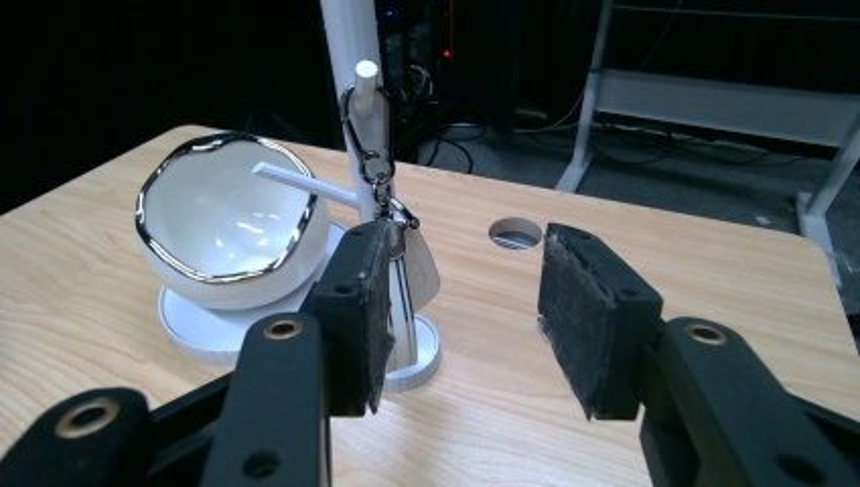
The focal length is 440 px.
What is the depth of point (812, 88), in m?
1.307
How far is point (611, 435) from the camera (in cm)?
26.1
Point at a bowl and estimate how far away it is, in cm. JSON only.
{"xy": [232, 226], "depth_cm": 36.9}
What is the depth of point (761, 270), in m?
0.358
